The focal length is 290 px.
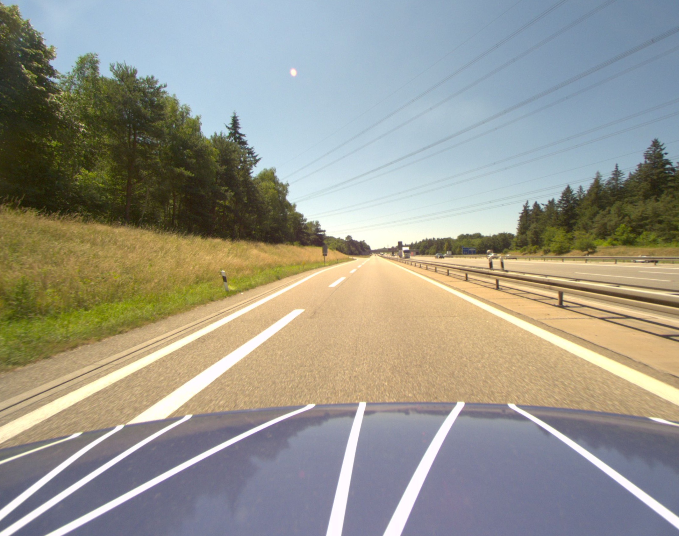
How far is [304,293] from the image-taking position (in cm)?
1307

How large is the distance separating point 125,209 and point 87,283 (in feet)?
65.8

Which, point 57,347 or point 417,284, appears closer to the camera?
point 57,347

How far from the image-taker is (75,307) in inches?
311

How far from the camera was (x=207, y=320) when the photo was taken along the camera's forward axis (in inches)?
324

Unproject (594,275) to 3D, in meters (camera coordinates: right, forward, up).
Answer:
(15.29, 16.09, -0.43)

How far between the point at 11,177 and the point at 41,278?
15.7 metres

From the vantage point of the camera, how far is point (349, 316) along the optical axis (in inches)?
313

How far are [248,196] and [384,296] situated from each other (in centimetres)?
3613

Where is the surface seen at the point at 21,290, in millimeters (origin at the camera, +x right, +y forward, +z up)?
(-6720, 6804, -464)

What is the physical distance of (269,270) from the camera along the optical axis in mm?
22622

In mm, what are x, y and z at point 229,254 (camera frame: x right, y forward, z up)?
(-7521, 20933, 1009)

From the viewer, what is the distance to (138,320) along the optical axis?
7758mm

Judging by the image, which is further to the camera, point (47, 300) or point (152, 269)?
point (152, 269)

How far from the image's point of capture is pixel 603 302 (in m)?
5.36

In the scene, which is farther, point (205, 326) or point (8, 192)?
point (8, 192)

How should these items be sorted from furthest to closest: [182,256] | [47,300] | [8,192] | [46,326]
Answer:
1. [8,192]
2. [182,256]
3. [47,300]
4. [46,326]

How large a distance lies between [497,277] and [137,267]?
13.5 metres

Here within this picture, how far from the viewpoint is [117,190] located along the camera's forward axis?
25926 mm

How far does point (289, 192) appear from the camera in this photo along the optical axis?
60832 millimetres

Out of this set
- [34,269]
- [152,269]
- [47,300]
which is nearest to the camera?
[47,300]

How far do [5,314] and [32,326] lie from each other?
47.5 inches

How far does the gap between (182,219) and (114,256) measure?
56.1 ft
